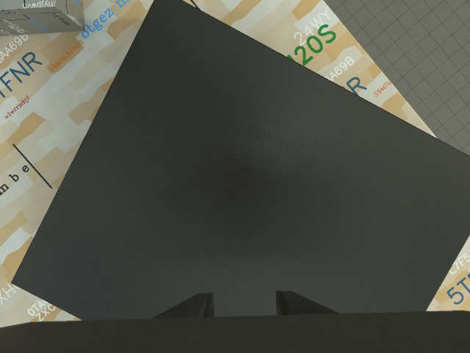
Fingers closer to pixel (418, 291) or the box at (244, 188)? Tell me briefly.
Looks like the box at (244, 188).

What distance is pixel (346, 157) from the robot's fingertips in inches? Tell me briefly.
6.2 in from the fingertips.

Please report the left/right offset of pixel (285, 154) from the gripper. Measure in inches. Tell me briefly.
Approximately 1.1 in right.

Let me know the depth of pixel (285, 154). Measure in inches. Tell me briefly.
10.5 in, roughly.

Operator here: in the gripper camera, should I jog up or down to aim at pixel (285, 154)? Tell me briefly.
Move the hand up.

